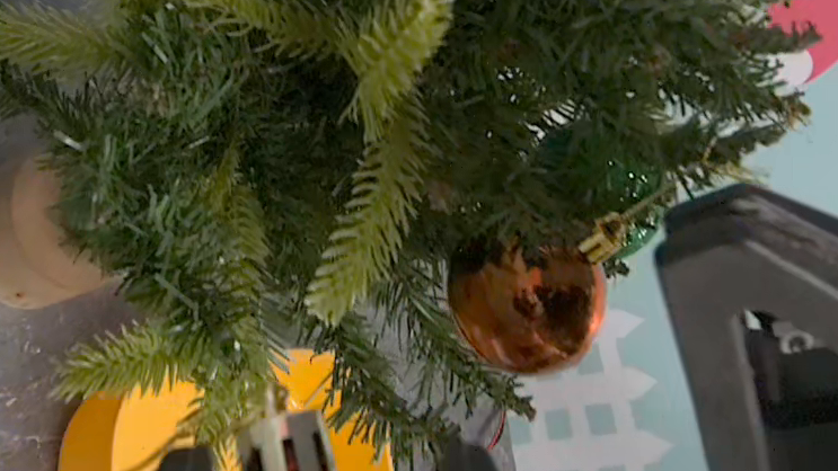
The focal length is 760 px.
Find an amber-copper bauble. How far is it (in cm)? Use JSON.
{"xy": [525, 300], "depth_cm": 21.7}
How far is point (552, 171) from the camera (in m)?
0.226
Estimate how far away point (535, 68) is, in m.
0.238
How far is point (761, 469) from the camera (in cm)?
13.1
